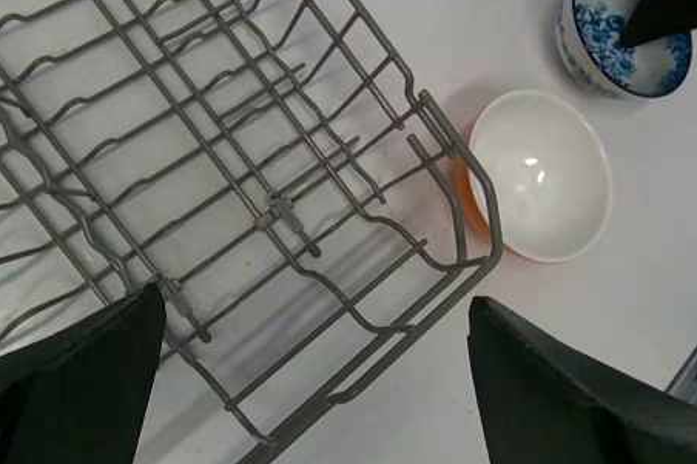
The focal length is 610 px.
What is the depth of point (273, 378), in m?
0.362
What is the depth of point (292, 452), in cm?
35.9
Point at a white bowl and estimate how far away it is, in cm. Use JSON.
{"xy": [542, 154], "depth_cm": 44.2}
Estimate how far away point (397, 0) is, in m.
0.446
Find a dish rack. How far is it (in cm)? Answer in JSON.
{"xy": [167, 100], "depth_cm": 36.6}
